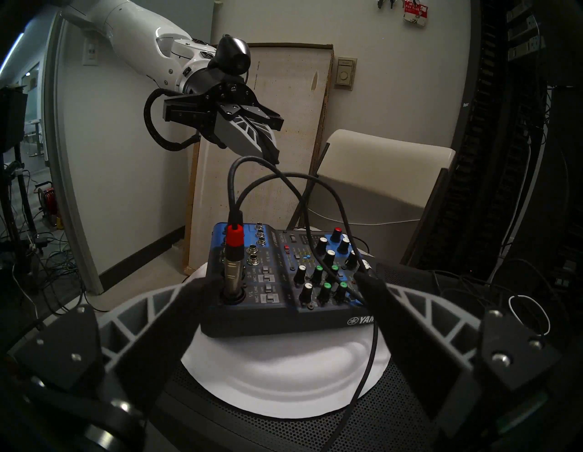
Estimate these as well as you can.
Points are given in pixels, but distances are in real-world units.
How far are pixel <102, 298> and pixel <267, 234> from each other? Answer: Approximately 120.8 cm.
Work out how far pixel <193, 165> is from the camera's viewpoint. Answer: Roughly 113.2 cm from the viewpoint.
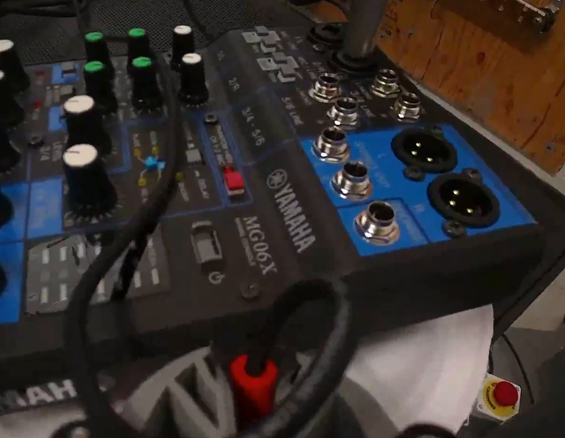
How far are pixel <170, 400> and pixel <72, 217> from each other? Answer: Approximately 6.5 cm.
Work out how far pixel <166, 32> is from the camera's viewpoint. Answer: Roughly 31.1 cm from the viewpoint.
